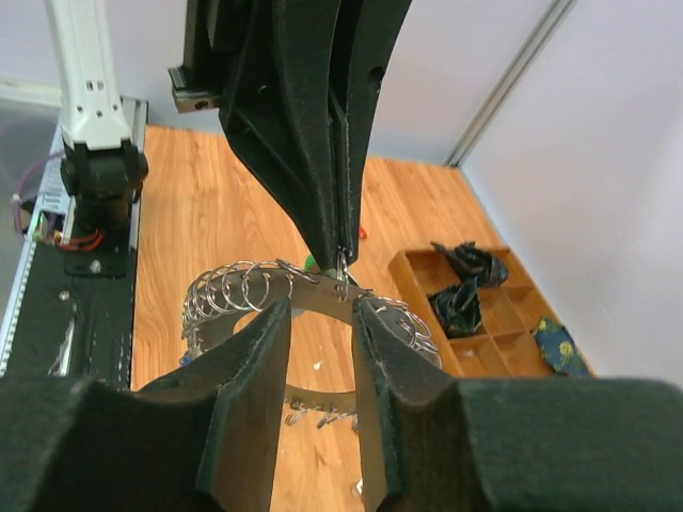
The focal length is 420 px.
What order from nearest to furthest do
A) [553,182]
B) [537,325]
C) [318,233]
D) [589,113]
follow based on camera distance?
[318,233] → [537,325] → [589,113] → [553,182]

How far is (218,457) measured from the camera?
5.8 centimetres

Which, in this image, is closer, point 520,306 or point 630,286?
point 630,286

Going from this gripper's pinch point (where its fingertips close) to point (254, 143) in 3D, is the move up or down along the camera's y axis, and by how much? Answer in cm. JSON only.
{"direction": "up", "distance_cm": 6.9}

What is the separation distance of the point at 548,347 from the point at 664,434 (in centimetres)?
68.9

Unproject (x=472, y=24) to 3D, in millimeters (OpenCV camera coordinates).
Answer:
(262, -448, 804)

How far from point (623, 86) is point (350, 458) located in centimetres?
73.4

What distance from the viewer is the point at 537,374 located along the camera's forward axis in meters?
0.648

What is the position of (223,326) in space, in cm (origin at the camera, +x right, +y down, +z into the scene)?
(-5.2, 3.3, 18.7)

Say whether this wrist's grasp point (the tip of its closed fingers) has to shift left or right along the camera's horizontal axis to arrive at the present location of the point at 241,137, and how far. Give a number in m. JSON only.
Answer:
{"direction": "left", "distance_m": 0.037}

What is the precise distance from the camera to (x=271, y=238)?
2.214 ft

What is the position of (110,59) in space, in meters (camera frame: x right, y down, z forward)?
(-0.239, -0.204, 0.431)

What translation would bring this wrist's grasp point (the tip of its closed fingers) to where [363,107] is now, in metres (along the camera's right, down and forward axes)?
(0.016, -0.074, 0.007)

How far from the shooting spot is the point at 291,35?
0.125 meters

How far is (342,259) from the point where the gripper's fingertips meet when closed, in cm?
3.6

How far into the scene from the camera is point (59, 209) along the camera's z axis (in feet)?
1.872

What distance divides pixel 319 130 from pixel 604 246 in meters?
0.736

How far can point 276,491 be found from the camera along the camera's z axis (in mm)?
446

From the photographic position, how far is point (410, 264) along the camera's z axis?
2.342 ft

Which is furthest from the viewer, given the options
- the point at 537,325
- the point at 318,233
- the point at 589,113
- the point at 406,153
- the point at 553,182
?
the point at 406,153

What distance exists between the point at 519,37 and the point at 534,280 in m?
0.500

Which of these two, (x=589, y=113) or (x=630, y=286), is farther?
(x=589, y=113)

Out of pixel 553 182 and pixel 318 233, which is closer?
pixel 318 233

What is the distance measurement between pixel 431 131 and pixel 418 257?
1.361 feet

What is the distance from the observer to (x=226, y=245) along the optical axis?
0.634 m

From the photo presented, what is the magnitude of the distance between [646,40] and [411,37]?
1.272ft

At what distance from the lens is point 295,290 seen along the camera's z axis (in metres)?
0.179
